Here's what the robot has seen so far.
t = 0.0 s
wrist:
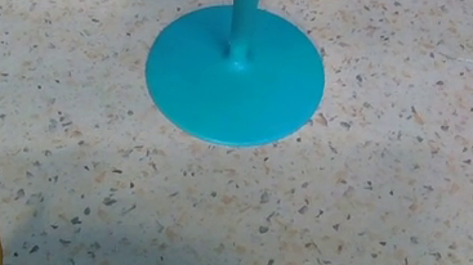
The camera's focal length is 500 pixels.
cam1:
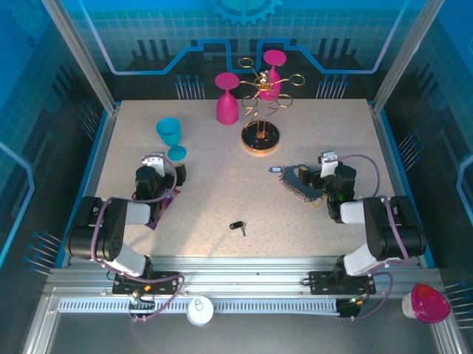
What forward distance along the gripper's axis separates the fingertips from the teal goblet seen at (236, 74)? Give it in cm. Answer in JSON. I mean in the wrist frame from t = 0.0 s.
{"value_cm": 11.5}

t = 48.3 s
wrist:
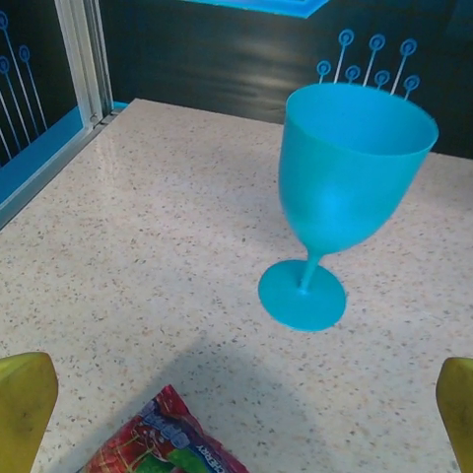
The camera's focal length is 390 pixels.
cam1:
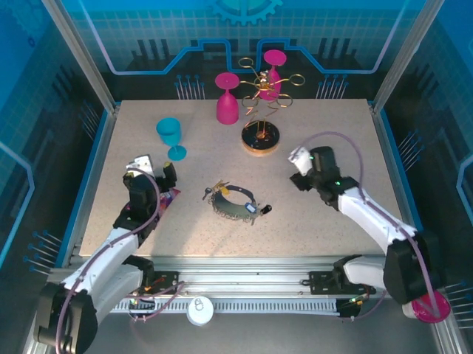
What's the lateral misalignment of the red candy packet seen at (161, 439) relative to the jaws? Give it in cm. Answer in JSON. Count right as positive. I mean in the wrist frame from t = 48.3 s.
{"right_cm": -4.6}

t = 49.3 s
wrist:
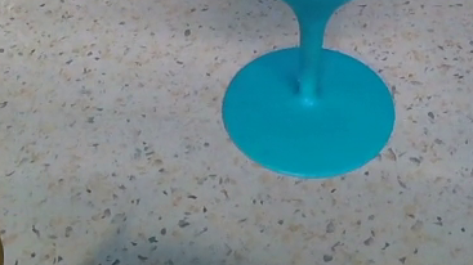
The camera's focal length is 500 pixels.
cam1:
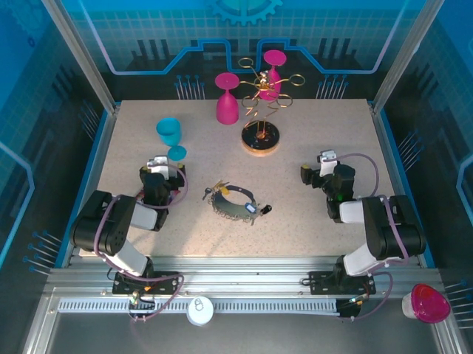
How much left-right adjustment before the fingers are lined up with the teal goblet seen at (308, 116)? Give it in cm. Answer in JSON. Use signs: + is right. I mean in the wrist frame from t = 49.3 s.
{"right_cm": 2.5}

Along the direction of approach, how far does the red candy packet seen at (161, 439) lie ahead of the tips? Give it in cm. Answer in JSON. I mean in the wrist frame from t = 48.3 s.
{"value_cm": 6.9}

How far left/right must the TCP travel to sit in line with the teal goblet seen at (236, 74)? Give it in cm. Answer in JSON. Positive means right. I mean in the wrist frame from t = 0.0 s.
{"right_cm": -0.5}

